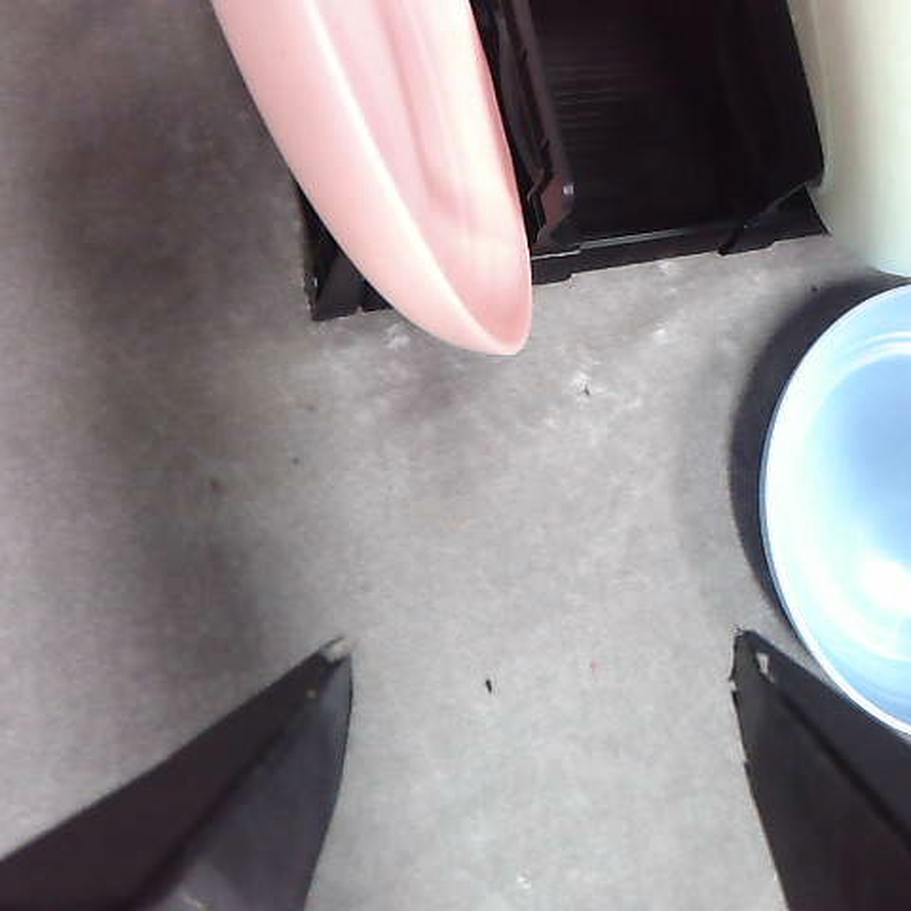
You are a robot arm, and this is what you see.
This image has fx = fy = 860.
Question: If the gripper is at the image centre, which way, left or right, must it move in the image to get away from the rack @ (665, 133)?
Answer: left

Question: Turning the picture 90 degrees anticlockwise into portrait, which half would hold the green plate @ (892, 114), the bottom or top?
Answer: top

